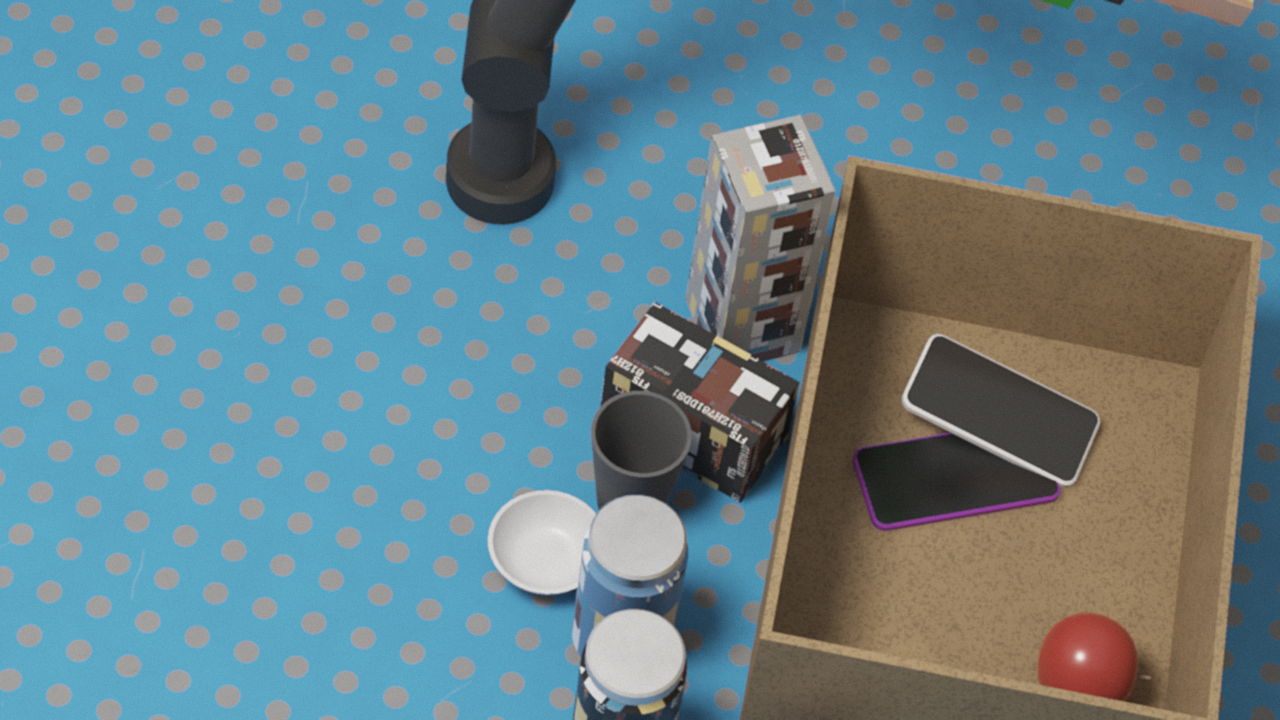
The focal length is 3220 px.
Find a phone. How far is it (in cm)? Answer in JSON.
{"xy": [943, 482], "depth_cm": 234.6}
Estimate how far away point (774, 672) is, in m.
2.118
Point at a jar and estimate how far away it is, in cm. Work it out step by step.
Pixel: (631, 669)
Opposite edges: (580, 664), (686, 664)
Apparent size = 686 - 580 = 106 px
Actual size ≈ 6.9 cm
Distance = focal length × actual size / apparent size = 3220 × 6.9 / 106 = 209.6 cm
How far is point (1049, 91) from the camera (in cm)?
256.7
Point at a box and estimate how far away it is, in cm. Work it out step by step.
Pixel: (710, 395)
Opposite edges: (614, 354), (779, 448)
Apparent size = √((779 - 614)² + (448 - 354)²) = 190 px
Actual size ≈ 14.0 cm
Distance = focal length × actual size / apparent size = 3220 × 14.0 / 190 = 237.3 cm
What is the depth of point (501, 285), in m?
2.423
